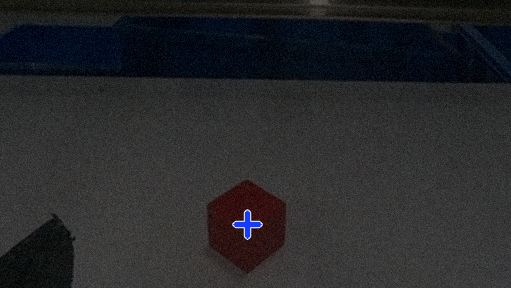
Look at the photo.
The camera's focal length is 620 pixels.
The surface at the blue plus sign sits 266 mm from the gripper's fingertips.
